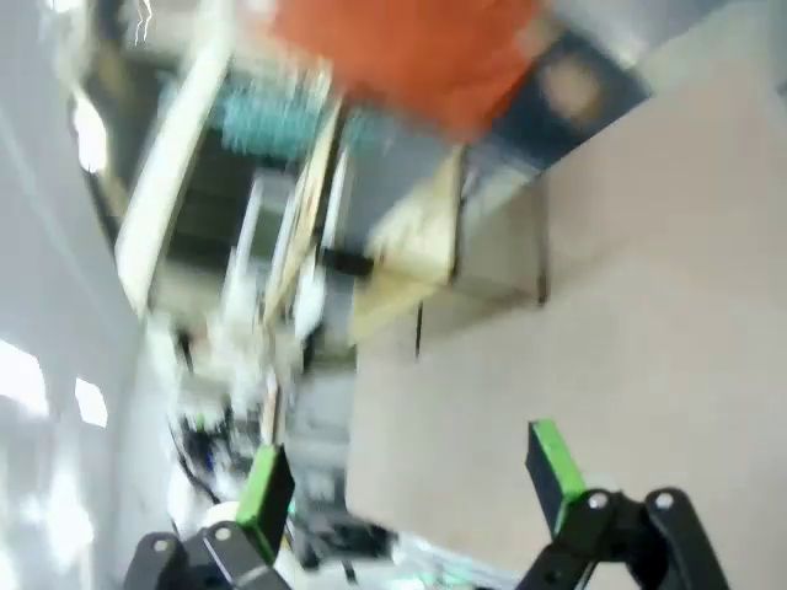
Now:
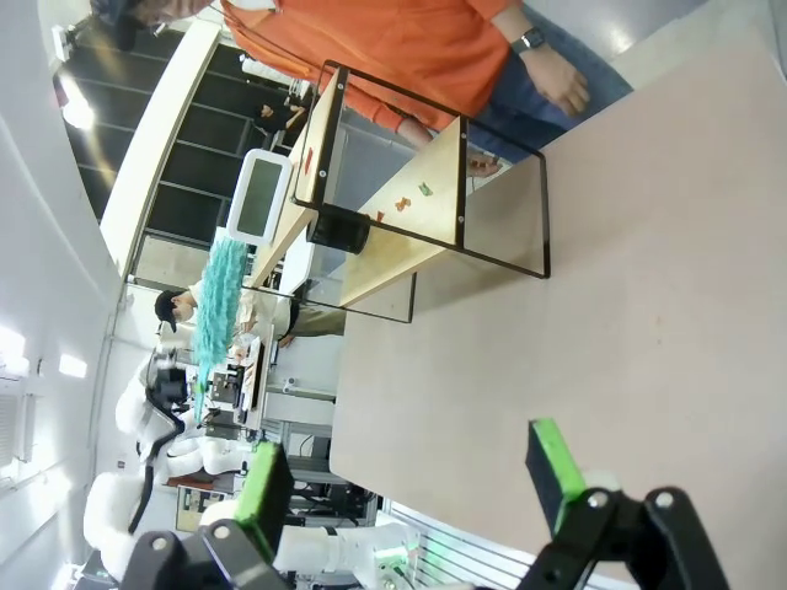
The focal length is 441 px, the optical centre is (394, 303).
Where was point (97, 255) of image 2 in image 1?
[114, 296]
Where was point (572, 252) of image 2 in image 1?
[565, 280]
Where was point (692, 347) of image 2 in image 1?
[682, 364]
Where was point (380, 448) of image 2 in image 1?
[392, 479]
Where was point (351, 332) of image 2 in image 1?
[362, 367]
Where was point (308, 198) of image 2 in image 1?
[306, 240]
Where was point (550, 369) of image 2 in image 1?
[548, 394]
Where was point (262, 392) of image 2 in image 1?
[279, 430]
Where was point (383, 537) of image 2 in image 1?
[399, 573]
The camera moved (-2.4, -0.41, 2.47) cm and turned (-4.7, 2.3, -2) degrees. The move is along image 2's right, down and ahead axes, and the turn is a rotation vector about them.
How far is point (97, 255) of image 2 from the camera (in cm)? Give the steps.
Match in image 1: (114, 296)
Lens distortion: too large to triangulate
Estimated depth ≈ 373.0 cm
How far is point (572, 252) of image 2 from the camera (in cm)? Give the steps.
Match in image 1: (565, 280)
Lens distortion: too large to triangulate
Estimated depth ≈ 55.6 cm
